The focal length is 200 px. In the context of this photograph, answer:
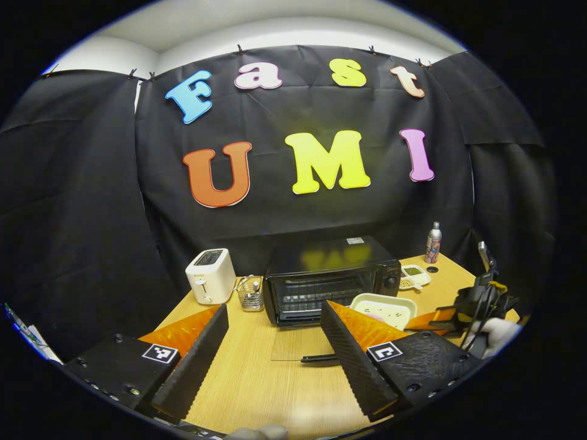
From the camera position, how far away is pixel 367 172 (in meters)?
0.76

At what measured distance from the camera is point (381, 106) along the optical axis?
0.71 m

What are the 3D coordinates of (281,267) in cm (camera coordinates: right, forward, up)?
(-2.6, 43.8, -12.6)

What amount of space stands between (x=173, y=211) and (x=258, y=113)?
0.60 meters

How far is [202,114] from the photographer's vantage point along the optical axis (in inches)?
27.16

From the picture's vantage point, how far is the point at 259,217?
0.77m

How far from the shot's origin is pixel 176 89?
2.070 feet

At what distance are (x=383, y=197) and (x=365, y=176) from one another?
4.82 inches

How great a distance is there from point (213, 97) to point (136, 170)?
0.52 metres

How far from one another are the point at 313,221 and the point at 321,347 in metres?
0.53

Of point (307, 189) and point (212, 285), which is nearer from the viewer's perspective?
point (212, 285)

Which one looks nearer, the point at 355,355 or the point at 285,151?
the point at 355,355

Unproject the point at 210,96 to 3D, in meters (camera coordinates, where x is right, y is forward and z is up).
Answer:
(-0.365, 0.675, 0.656)

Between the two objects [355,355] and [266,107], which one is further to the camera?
[266,107]

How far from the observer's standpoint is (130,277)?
0.56 m

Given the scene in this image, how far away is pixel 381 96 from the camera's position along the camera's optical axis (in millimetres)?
692

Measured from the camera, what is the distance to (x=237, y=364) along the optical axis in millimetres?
307

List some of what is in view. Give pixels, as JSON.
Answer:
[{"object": "table", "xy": [266, 385]}, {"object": "oven", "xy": [329, 280]}]
